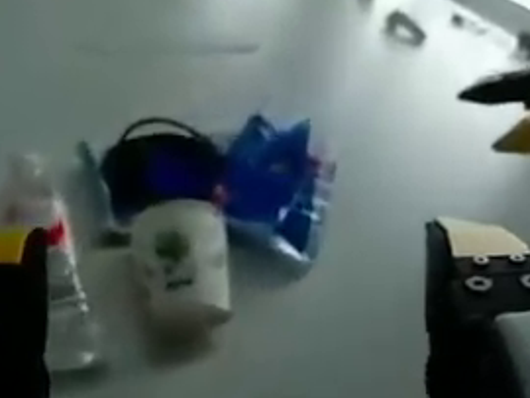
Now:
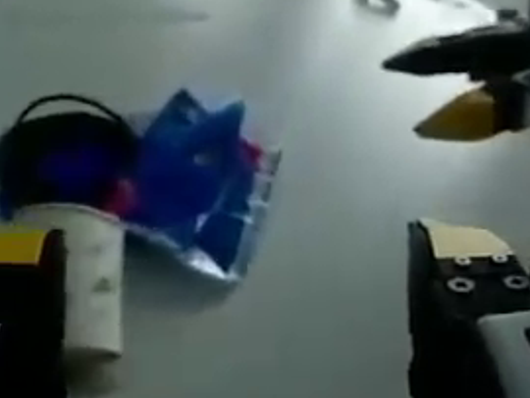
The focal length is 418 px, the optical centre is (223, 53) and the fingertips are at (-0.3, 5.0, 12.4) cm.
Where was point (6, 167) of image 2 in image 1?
[115, 177]
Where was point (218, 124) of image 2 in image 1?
[288, 140]
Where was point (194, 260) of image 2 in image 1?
[279, 245]
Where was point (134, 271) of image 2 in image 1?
[235, 252]
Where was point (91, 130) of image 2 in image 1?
[183, 146]
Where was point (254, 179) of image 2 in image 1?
[315, 184]
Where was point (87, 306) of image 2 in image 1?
[204, 276]
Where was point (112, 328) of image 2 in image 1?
[223, 293]
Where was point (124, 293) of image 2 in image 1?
[229, 267]
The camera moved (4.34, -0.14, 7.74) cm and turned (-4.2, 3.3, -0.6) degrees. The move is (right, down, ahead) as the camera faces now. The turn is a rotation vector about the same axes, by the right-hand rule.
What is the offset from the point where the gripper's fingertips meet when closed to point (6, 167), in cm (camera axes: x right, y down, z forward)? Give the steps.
Match in image 1: (115, 177)
Lens distortion: too large to triangulate
Depth by eye ≈ 27.4 cm
Right of the camera ≈ -16.2 cm
Down from the camera ≈ 8.5 cm
From the fingertips = (right, down, depth) - fingertips = (-16.2, 8.5, 27.4) - (-0.3, 5.0, 12.4) = (-15.9, 3.5, 15.0) cm
If I closed now, would that point be between the fingertips? no
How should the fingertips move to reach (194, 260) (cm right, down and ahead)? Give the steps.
Match in image 1: (279, 245)
Lens distortion: too large to triangulate
Depth by eye ≈ 24.1 cm
Right of the camera ≈ -1.8 cm
Down from the camera ≈ 13.1 cm
From the fingertips = (right, down, depth) - fingertips = (-1.8, 13.1, 24.1) - (-0.3, 5.0, 12.4) = (-1.5, 8.1, 11.7) cm
If I closed now, would that point be between the fingertips? no
